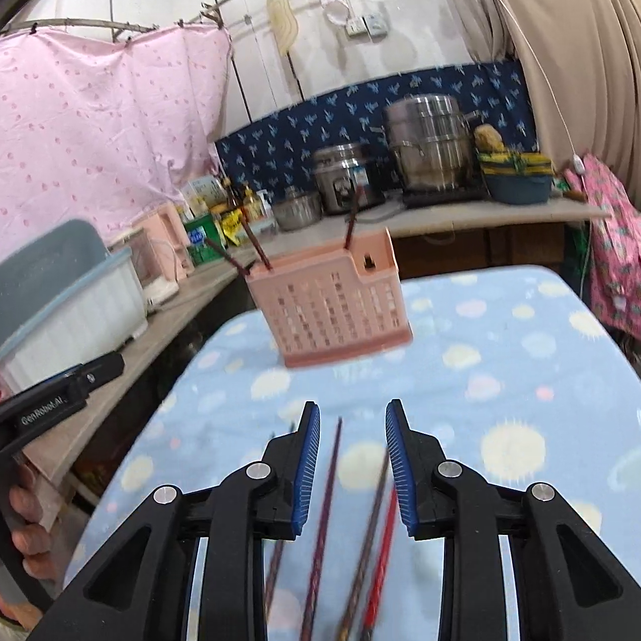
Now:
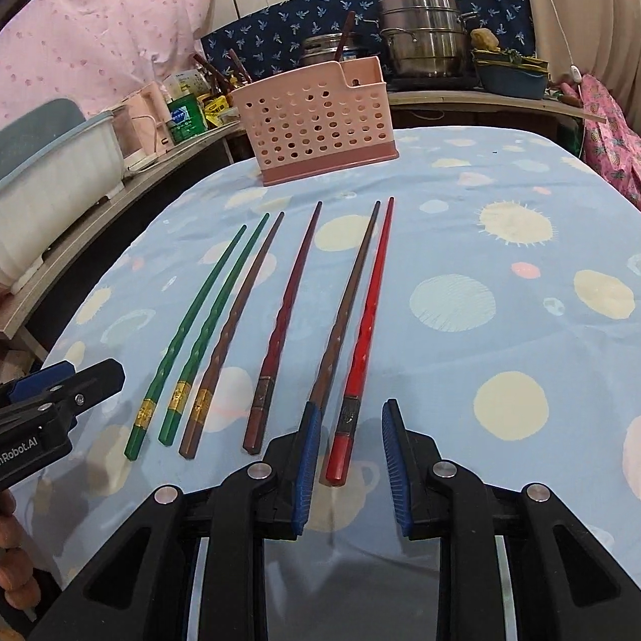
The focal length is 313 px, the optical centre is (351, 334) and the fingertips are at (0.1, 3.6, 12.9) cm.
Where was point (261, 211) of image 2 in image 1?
[287, 415]
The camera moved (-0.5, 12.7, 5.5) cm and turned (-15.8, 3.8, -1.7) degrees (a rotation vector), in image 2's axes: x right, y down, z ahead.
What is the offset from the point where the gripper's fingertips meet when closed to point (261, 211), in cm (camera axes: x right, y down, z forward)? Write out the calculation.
Same point in image 1: (287, 415)
Lens distortion: too large to triangulate
Depth ≈ 31.0 cm
Right of the camera ≈ -9.8 cm
Down from the camera ≈ -13.4 cm
Offset = (right, down, depth) - fingertips = (-9.8, -13.4, 31.0) - (0.1, 3.6, 12.9) = (-9.9, -17.0, 18.1) cm
If I closed now, would that point be between the fingertips? no
